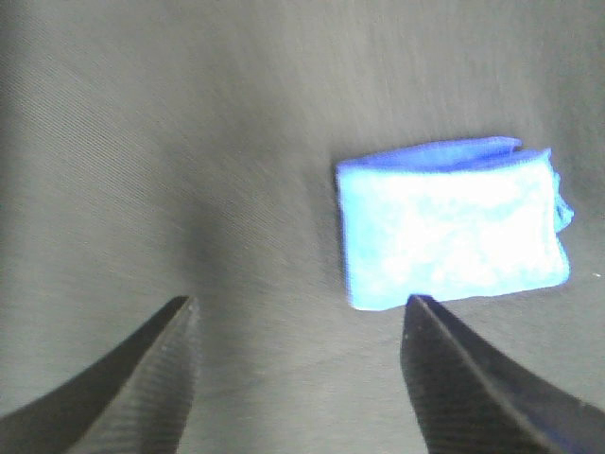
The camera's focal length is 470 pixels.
the spot at (x=17, y=177) vs the spot at (x=475, y=118) nearer: spot at (x=17, y=177)
the spot at (x=519, y=125)/the towel @ (x=451, y=221) closer to camera: towel @ (x=451, y=221)
depth of the spot at (x=469, y=227) (centimetres): 34.9
depth to the spot at (x=275, y=278) (centimetres): 36.8
the spot at (x=381, y=312) camera depth (centimetres): 38.2
the spot at (x=375, y=109) depth value (centimetres): 38.8
